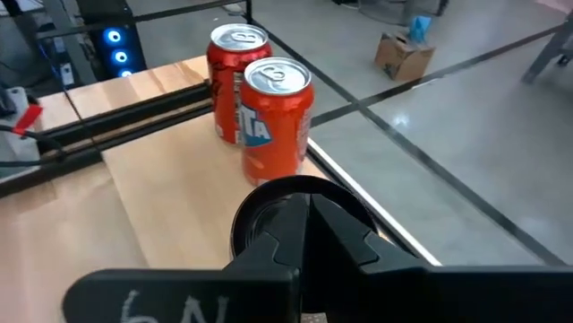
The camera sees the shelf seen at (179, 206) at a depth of 28.9 cm.
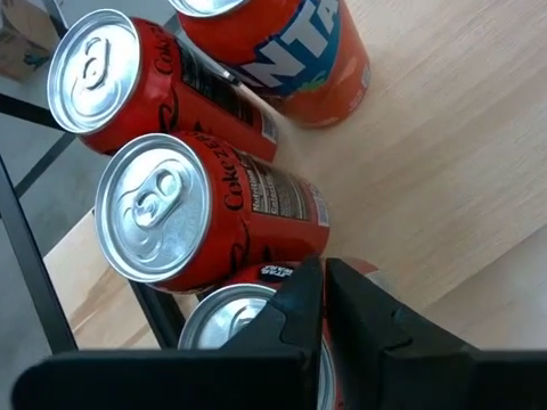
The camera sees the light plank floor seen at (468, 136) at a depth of 20.1 cm.
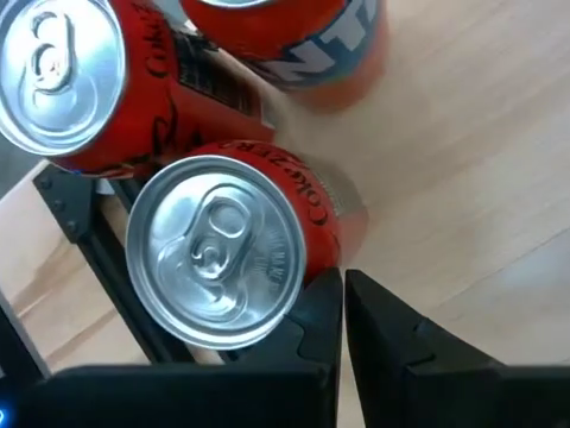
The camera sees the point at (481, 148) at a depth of 19.3 cm.
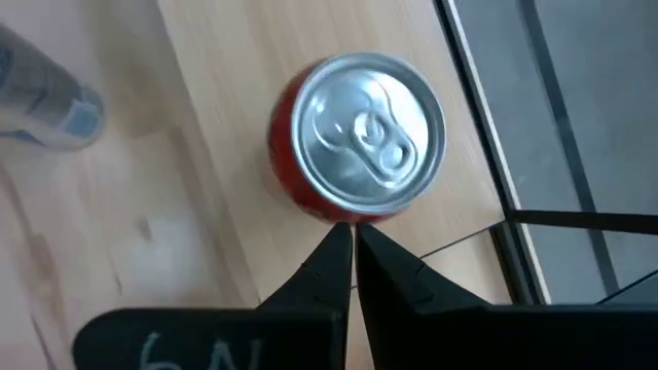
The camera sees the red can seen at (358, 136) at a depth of 10.9 cm.
